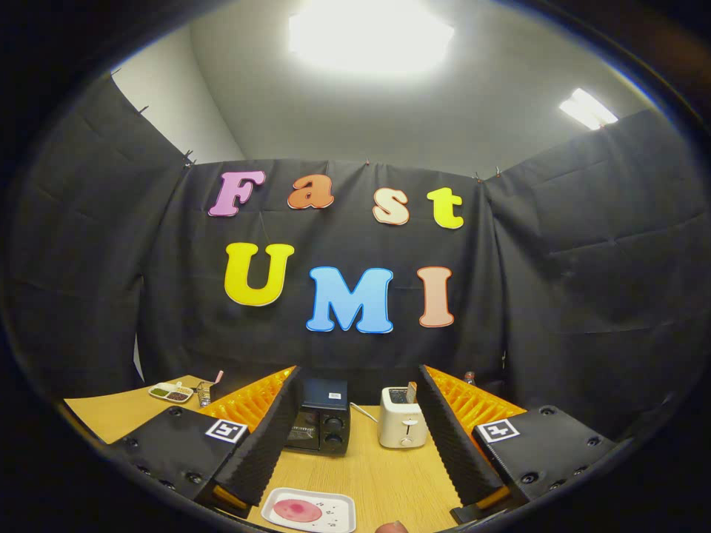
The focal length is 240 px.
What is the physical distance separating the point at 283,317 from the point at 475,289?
85.5cm

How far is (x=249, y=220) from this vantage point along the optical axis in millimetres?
1098

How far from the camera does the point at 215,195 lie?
1149 millimetres

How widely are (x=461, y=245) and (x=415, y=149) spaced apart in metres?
1.820

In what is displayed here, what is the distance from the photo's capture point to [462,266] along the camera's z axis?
1.070 metres

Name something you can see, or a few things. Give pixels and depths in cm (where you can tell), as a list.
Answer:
- white rectangular tray [337,511]
- white pop-up toaster [401,418]: 45.3 cm
- black toaster oven [320,425]: 41.3 cm
- small cup [205,392]: 55.7 cm
- small white divided dish [170,392]
- table [388,474]

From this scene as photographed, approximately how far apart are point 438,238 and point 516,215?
0.430 metres

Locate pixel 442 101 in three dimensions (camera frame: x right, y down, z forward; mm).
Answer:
(808, -1846, 1704)

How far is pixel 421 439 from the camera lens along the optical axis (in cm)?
43.4

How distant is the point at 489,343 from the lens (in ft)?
2.975

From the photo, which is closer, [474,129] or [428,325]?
[428,325]

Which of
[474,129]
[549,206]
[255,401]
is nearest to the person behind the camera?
[255,401]

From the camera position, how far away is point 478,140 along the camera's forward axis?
6.560ft

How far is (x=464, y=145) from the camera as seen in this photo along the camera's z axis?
6.960ft

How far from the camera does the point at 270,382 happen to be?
11.5cm

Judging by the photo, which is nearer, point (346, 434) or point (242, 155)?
point (346, 434)

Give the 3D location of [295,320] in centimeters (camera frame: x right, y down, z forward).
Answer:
(-24.6, 25.4, 95.3)

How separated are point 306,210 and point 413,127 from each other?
6.016ft
